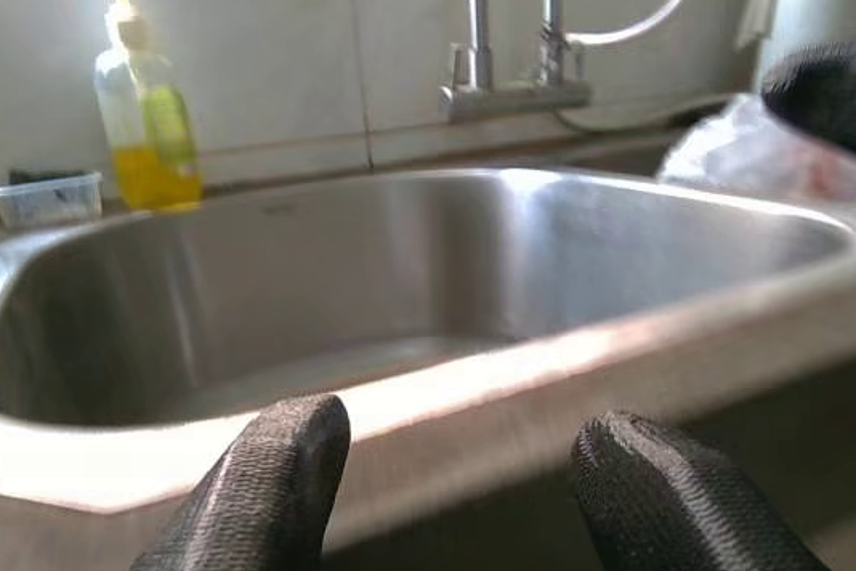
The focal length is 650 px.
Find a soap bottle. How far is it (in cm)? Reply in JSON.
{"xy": [143, 106], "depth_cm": 54.0}
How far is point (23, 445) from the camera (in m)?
0.18
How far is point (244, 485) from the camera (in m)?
0.07
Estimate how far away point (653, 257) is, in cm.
50.8
